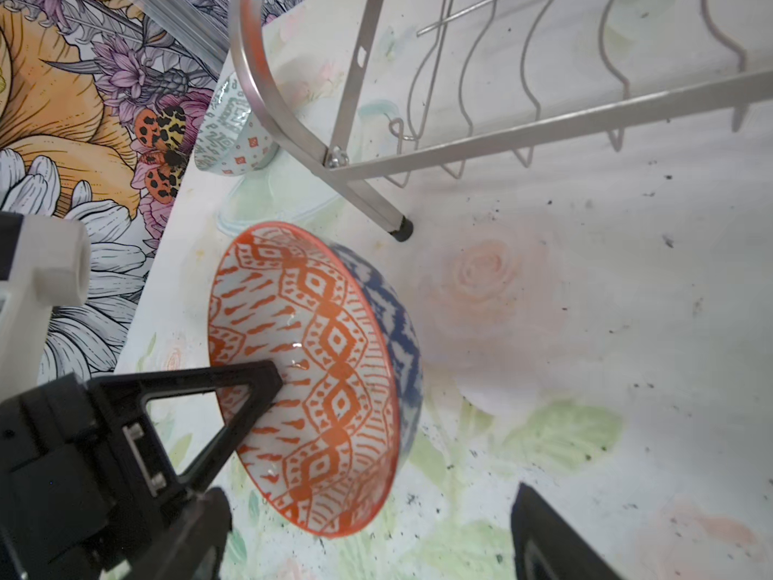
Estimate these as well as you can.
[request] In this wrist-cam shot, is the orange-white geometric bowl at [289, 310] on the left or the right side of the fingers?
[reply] Easy: left.
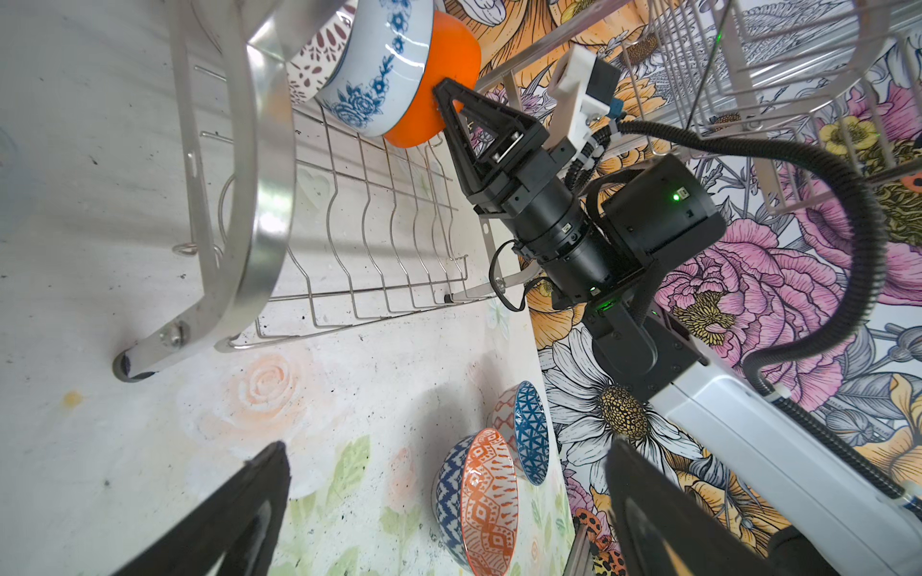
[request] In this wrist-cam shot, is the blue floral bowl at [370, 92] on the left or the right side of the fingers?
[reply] Easy: left.
